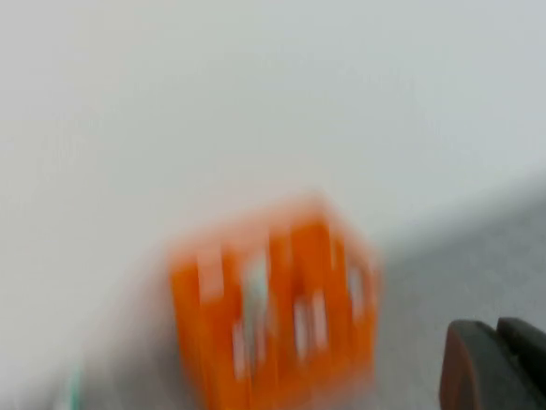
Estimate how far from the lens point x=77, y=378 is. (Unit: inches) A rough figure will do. Approx. 25 in
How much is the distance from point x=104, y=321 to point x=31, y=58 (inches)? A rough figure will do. Approx. 13 in
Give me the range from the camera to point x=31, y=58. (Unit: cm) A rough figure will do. Approx. 48 cm
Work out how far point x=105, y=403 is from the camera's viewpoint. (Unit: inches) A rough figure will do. Approx. 24 in
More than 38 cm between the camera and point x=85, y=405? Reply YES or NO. YES
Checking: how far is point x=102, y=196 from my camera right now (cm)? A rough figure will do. Approx. 59 cm
